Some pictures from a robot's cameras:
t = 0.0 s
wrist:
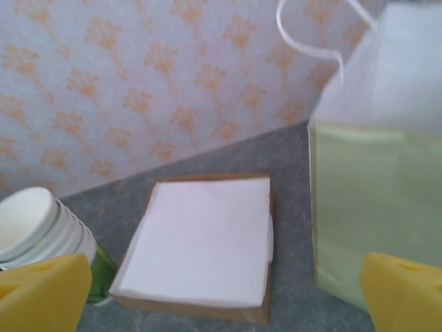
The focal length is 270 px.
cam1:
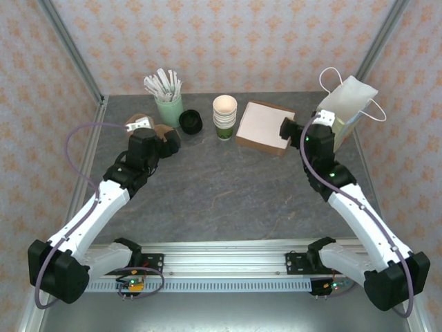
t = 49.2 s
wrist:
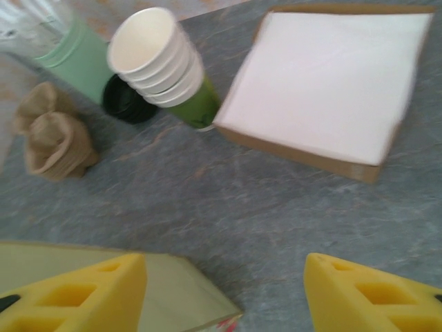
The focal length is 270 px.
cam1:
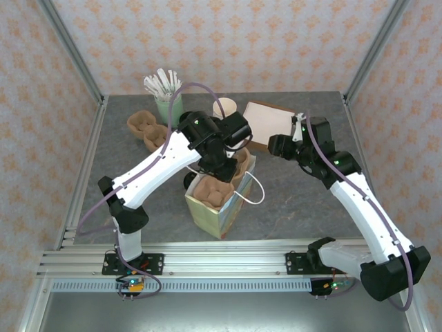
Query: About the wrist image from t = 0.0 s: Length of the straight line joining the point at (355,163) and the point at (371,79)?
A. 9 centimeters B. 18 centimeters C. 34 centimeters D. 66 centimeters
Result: B
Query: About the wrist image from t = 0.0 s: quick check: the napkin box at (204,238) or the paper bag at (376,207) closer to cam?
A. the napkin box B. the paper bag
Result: B
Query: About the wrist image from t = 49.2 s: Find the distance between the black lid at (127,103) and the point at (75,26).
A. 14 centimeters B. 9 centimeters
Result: A
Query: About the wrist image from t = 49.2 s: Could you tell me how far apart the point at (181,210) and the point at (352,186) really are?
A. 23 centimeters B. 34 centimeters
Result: A
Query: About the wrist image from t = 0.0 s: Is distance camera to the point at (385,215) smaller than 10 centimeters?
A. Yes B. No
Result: B
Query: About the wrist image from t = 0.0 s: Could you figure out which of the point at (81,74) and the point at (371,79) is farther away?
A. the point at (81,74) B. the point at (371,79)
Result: A
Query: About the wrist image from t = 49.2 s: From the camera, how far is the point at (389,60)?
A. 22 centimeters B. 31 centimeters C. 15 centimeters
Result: B
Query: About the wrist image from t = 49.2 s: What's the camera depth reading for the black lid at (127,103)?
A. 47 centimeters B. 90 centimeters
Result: A
